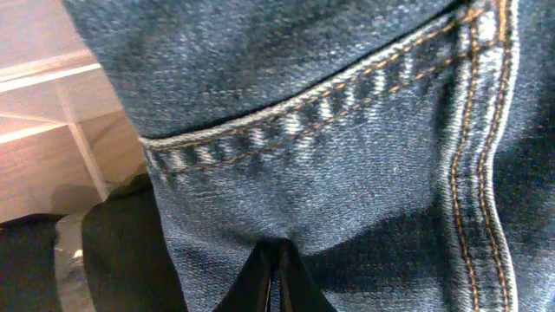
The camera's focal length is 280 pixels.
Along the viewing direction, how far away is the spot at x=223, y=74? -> 6.9 centimetres
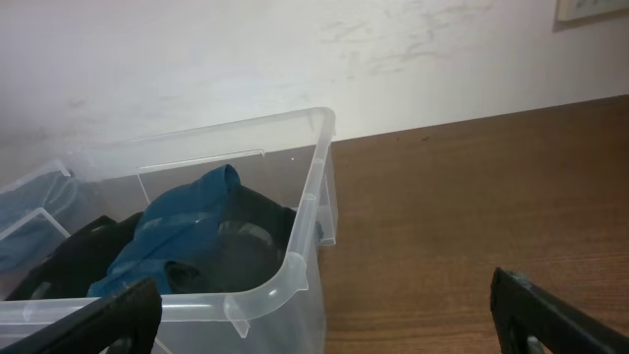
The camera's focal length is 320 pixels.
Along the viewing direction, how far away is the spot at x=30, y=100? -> 64.2 centimetres
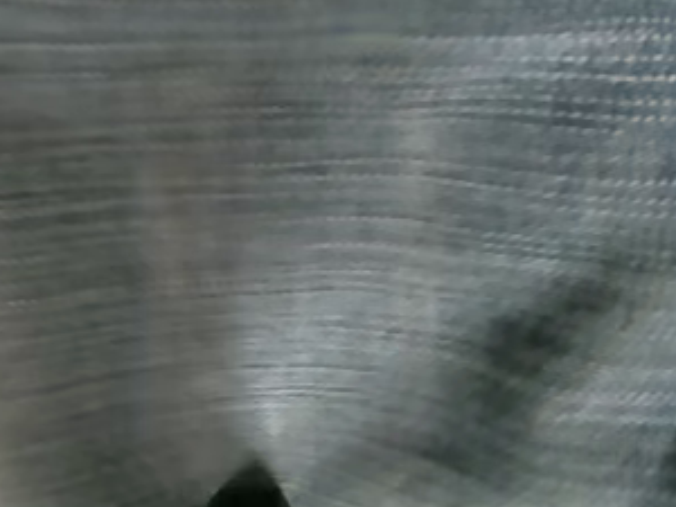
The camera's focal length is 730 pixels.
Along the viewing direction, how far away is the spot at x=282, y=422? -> 22.8 centimetres
